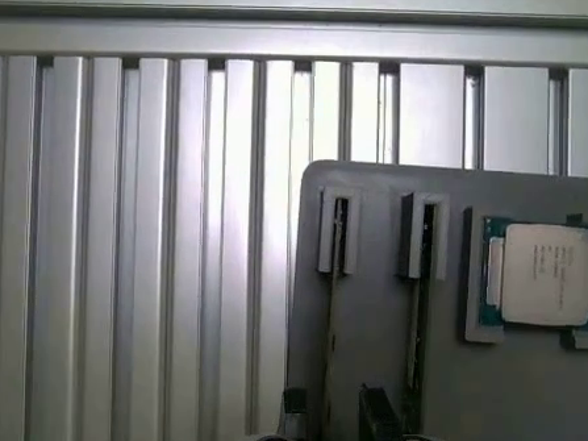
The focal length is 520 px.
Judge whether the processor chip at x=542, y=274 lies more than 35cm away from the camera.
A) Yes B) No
B) No
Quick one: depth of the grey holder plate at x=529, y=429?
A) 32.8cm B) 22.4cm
B) 22.4cm
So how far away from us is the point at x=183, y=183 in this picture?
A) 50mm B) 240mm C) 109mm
B) 240mm
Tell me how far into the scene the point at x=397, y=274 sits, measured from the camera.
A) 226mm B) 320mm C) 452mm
A) 226mm
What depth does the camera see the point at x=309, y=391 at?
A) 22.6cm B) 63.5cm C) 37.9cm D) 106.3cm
A) 22.6cm
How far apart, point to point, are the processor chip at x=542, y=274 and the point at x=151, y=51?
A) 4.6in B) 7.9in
B) 7.9in
